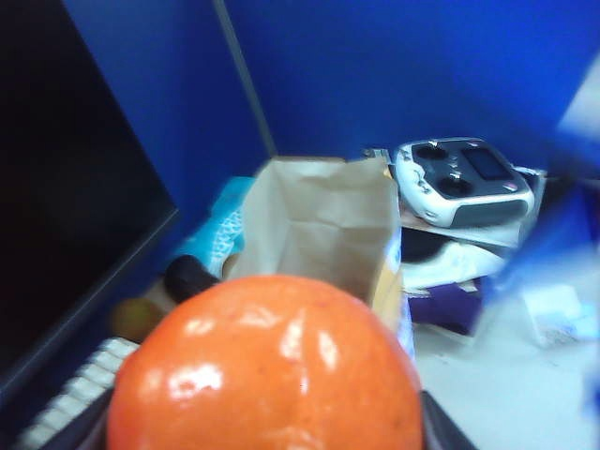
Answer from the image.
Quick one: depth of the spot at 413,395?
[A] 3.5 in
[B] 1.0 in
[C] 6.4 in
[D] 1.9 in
[A] 3.5 in
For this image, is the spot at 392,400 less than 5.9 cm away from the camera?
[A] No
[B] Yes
[A] No
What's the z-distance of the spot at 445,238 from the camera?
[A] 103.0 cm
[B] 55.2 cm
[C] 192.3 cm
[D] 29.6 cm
[B] 55.2 cm
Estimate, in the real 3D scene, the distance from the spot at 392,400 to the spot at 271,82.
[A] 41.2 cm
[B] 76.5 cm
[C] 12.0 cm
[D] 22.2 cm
[B] 76.5 cm
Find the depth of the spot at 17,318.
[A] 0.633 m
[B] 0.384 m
[B] 0.384 m
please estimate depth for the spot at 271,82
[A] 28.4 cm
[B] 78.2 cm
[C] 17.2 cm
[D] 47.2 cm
[B] 78.2 cm
